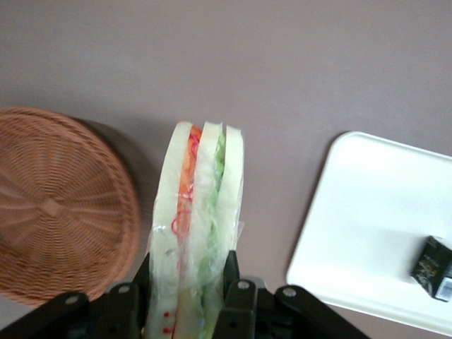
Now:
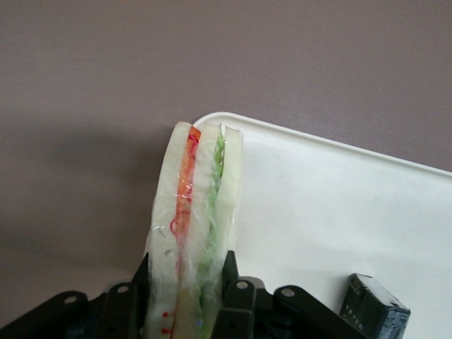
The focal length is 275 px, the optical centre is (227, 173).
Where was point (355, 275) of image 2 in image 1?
[431, 236]
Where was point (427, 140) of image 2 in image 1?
out of view
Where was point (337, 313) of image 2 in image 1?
[416, 260]
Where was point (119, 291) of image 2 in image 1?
on the gripper
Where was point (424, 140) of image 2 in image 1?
out of view
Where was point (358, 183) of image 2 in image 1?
[439, 177]
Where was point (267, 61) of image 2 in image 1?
[384, 97]
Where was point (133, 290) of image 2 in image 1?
on the gripper
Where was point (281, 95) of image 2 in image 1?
[392, 119]
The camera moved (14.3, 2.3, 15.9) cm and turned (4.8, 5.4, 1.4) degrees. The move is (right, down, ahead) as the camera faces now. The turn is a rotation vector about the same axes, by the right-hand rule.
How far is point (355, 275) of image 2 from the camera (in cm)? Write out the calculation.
Same point in image 1: (431, 236)
Lens distortion: small
Corrected for the turn = (431, 236) rotated by (-4.8, -5.4, -1.4) degrees = (399, 251)
Parallax in x = 399 - 355 = 44 px
Pixels from centre = 399 - 227 = 172 px
Depth = (focal length × move right - pixels from centre × move ahead) / parallax = (275 × 14.3 - 172 × 15.9) / 44 = (3932.5 - 2734.8) / 44 = 1197.7 / 44 = 27.2 cm
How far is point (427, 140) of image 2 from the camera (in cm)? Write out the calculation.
Same point in image 1: out of view, so can't triangulate
Depth ≈ 26.1 cm
